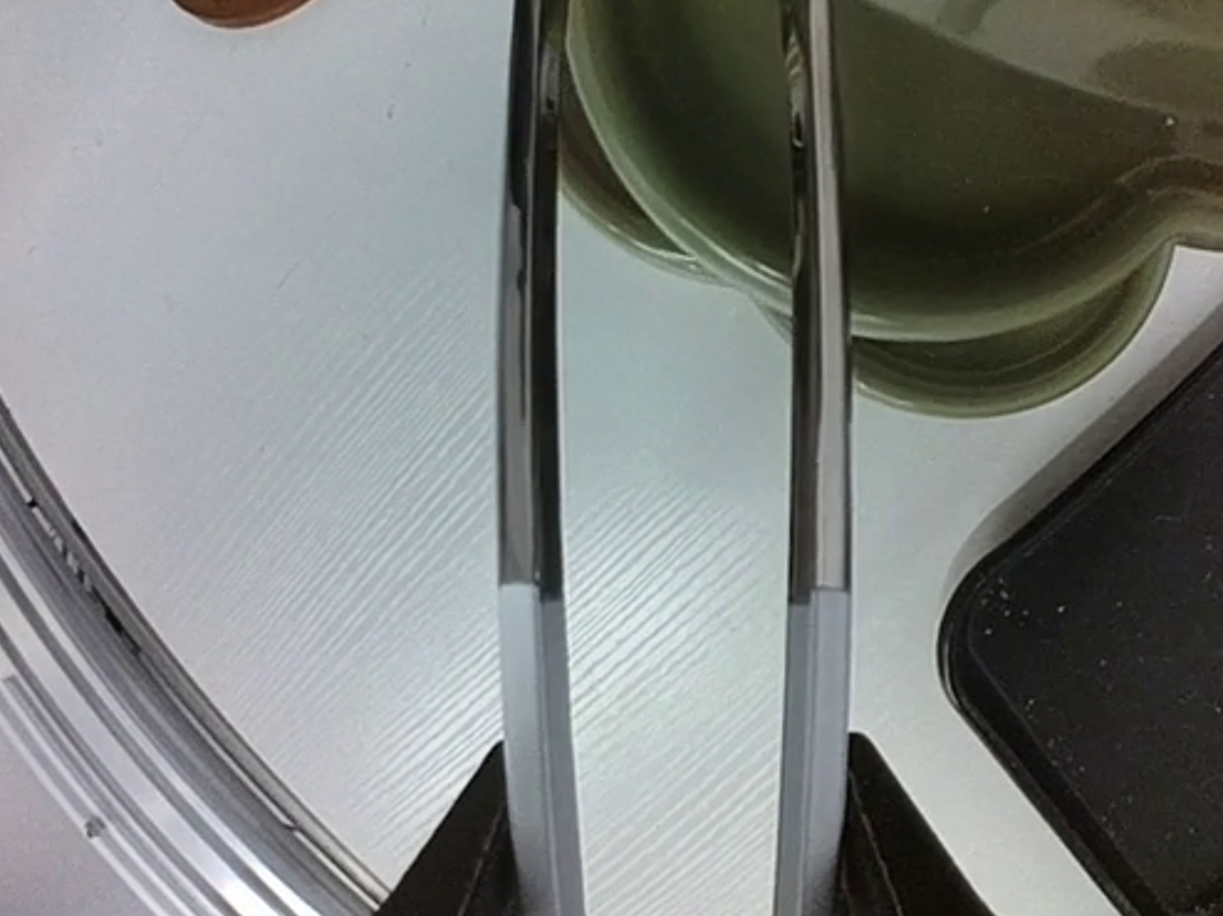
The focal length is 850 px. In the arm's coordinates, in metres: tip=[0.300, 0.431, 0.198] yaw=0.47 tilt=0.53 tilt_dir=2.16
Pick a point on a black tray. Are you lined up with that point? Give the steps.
Black tray: at (1219, 709)
Spot straight below the gripper: (720, 531)
Error right in the image ≈ 0.202 m
Error up in the image ≈ -0.086 m
Image right, in the arm's axes = (cos(yaw), sin(yaw)) = (cos(0.47), sin(0.47)) = (0.892, 0.453)
Image up, in the arm's axes = (-sin(yaw), cos(yaw)) = (-0.453, 0.892)
Move = error right · image right + error up · image up = 0.202 · (0.892, 0.453) + (-0.086) · (-0.453, 0.892) = (0.219, 0.015) m
New position = tip + move = (0.300, 0.431) + (0.219, 0.015) = (0.519, 0.446) m
Length of the move = √(0.219² + 0.015²) = 0.220 m
Lined up (within 0.02 m)? 0.220 ≥ 0.02, so no
